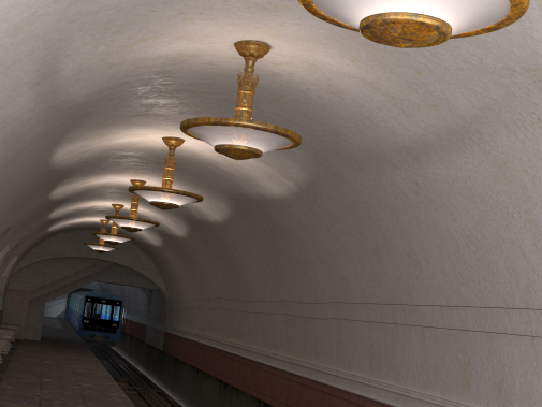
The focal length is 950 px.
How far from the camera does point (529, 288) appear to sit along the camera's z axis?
830 centimetres

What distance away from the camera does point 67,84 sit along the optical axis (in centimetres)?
813

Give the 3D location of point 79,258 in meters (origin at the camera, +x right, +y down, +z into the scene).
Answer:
(-6.50, 1.84, 31.98)

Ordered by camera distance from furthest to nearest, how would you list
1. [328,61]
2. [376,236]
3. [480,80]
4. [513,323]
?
[376,236], [513,323], [328,61], [480,80]

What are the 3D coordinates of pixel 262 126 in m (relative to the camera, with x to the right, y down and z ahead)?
(-0.07, -0.59, 7.46)

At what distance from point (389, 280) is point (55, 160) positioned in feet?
15.3

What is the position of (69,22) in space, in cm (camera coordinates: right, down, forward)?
(-132, -119, 623)

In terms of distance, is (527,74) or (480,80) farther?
(480,80)

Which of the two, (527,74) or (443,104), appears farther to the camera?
(443,104)

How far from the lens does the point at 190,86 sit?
9623 mm

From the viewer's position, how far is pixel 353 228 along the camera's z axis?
11.8m

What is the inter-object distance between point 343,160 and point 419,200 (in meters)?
1.14

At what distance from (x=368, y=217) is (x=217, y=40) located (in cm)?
387

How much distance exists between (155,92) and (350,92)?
2254mm

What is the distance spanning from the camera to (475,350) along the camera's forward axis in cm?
945

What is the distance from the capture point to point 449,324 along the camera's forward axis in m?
10.0

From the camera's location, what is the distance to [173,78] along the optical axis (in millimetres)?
9234

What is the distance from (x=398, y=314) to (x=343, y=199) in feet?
4.91

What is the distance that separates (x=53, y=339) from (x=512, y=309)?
28.6m

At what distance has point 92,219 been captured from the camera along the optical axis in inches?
1054

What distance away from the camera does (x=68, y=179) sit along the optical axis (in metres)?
15.7

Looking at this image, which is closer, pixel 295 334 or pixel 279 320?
pixel 295 334

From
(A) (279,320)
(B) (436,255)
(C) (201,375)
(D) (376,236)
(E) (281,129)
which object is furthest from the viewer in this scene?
(C) (201,375)
